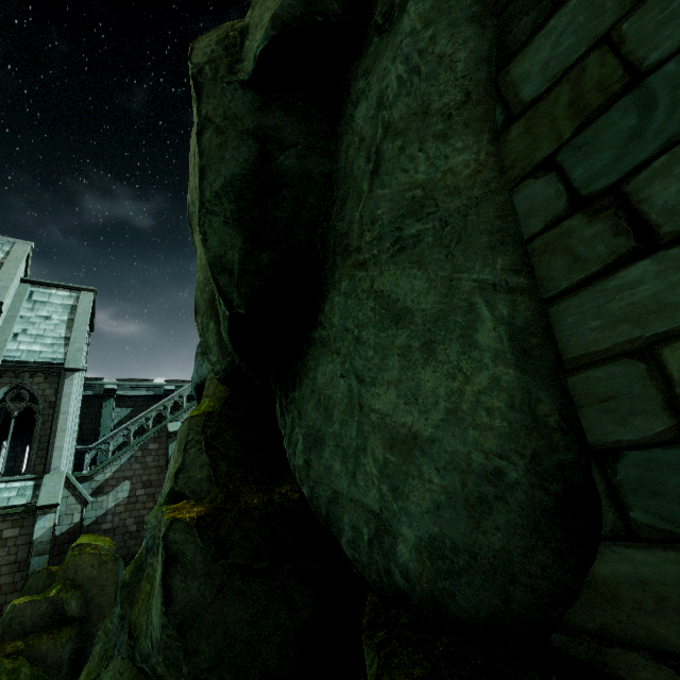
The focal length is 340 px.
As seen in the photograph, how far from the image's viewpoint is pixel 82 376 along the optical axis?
18125 mm

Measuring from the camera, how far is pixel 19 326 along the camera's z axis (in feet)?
59.4

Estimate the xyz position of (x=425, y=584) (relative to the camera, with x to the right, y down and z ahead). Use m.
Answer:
(0.58, 1.67, 2.31)

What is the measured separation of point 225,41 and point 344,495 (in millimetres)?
5577

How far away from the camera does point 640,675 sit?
160 cm

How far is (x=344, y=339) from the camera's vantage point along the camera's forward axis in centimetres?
318

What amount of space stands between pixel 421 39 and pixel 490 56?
2.30ft

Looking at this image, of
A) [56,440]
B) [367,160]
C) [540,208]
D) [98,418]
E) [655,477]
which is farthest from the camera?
[98,418]

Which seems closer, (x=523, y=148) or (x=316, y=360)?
(x=523, y=148)

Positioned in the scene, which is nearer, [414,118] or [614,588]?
[614,588]

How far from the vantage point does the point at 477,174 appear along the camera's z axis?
99.5 inches

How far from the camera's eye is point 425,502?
2328 millimetres

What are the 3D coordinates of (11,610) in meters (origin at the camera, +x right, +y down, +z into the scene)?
(-10.71, 8.80, 11.07)

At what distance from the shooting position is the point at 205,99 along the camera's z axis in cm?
430

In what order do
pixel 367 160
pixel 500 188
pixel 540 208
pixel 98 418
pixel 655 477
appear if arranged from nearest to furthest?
pixel 655 477 < pixel 540 208 < pixel 500 188 < pixel 367 160 < pixel 98 418

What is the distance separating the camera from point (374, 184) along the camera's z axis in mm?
3090

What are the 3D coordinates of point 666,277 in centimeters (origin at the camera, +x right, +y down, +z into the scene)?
(159, -30, 165)

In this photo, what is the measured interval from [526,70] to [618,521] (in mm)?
2855

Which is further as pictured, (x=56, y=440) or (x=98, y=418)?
(x=98, y=418)

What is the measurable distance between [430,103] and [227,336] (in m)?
2.83

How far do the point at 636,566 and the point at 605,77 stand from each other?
2628 millimetres

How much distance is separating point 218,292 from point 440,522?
290cm

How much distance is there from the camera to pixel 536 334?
82.4 inches
